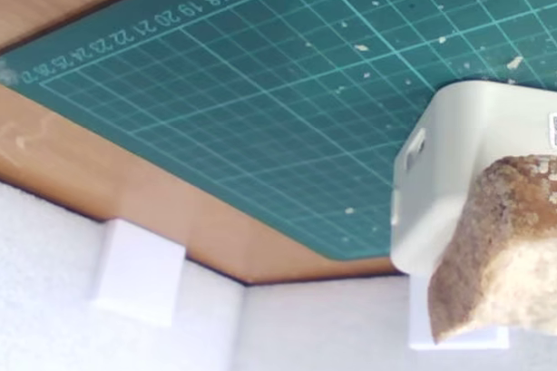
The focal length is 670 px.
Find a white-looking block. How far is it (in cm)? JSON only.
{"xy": [141, 257], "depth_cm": 50.5}
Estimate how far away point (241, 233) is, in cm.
48.9
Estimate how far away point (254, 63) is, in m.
0.289
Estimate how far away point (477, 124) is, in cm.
26.9
